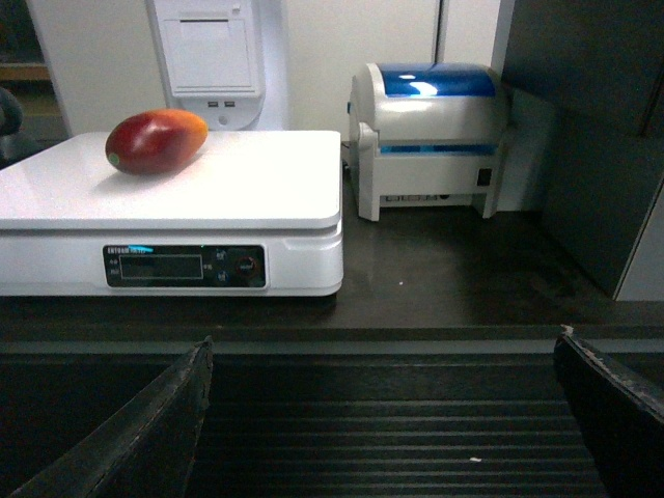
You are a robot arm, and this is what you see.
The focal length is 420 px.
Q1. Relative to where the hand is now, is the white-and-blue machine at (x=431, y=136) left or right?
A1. right

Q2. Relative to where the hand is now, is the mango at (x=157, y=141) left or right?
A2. left

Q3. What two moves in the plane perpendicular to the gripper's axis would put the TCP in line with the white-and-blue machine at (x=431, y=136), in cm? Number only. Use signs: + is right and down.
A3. (8.9, 4.8)

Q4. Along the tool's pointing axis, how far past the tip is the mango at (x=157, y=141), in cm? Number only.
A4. 31.0

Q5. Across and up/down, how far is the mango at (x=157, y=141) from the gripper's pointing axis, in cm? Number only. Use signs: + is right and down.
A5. (-18.2, 3.0)

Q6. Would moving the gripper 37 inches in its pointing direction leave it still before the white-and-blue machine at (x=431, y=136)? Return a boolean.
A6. False

